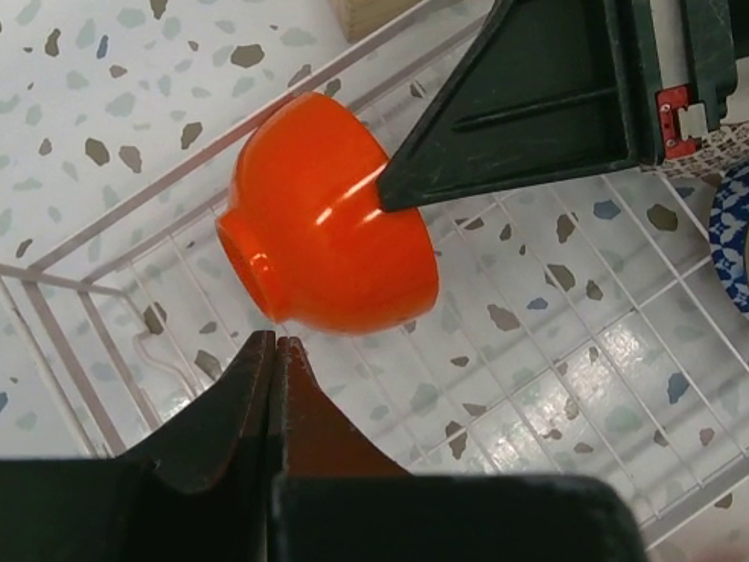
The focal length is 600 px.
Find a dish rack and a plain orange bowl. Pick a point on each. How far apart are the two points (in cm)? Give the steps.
Dish rack: pixel (582, 344), depth ≈ 34.0 cm
Plain orange bowl: pixel (328, 261), depth ≈ 20.8 cm
Offset in the image plane ≈ 15.9 cm
Depth offset = 34.0 − 20.8 = 13.2 cm
Total distance = √(offset in the image plane² + depth offset²) = √(15.9² + 13.2²) = 20.7 cm
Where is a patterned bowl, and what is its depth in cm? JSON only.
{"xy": [737, 195], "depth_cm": 29.2}
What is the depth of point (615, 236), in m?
0.347
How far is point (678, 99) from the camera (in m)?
0.162
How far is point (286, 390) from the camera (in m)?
0.104
